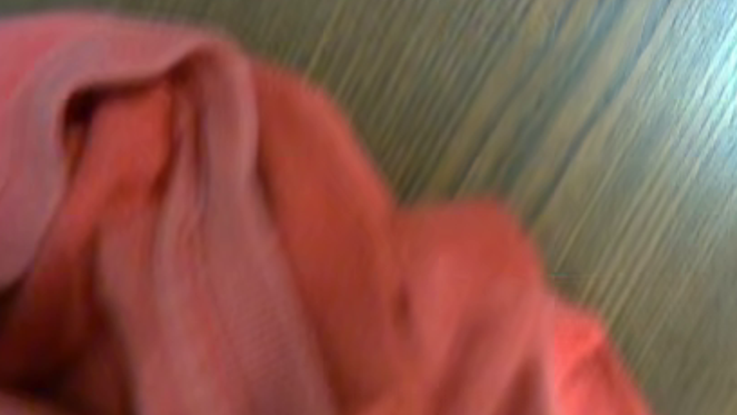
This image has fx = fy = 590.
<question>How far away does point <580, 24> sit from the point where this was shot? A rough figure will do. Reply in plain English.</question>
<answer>From the lens, point <580, 24> is about 0.14 m away.</answer>
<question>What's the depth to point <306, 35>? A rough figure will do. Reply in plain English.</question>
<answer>In this image, the depth of point <306, 35> is roughly 0.15 m.</answer>
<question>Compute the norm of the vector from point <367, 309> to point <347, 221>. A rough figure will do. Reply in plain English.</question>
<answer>Going straight from point <367, 309> to point <347, 221> covers 0.02 m.</answer>
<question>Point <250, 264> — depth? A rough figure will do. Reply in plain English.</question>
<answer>The z-distance from the camera to point <250, 264> is 0.13 m.</answer>
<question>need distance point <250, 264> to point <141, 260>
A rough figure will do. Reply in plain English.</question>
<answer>distance from point <250, 264> to point <141, 260> is roughly 0.02 m</answer>
